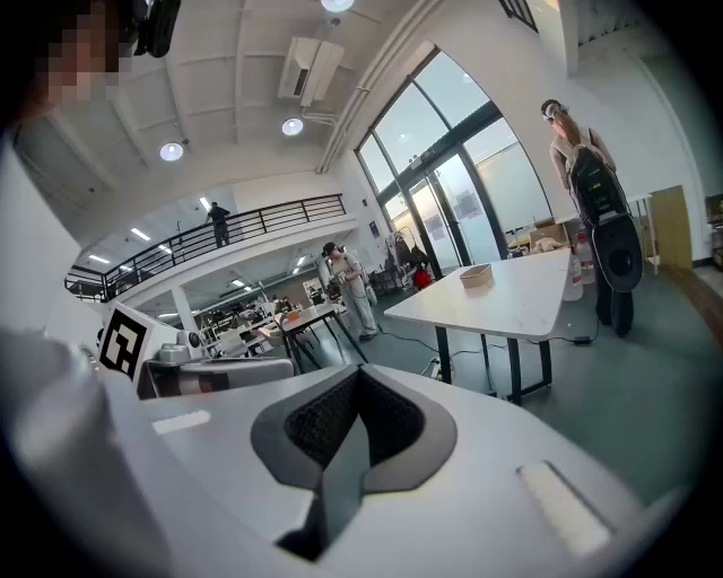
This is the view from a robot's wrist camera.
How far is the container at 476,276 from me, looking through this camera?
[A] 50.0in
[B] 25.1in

B

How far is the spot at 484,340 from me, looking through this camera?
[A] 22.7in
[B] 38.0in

B

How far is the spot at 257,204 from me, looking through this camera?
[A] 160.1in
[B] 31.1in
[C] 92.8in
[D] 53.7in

A

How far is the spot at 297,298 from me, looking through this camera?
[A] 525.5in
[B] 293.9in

B

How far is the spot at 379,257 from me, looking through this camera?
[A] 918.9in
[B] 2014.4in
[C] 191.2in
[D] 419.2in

C

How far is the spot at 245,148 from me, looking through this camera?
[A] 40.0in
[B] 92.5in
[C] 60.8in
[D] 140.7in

D

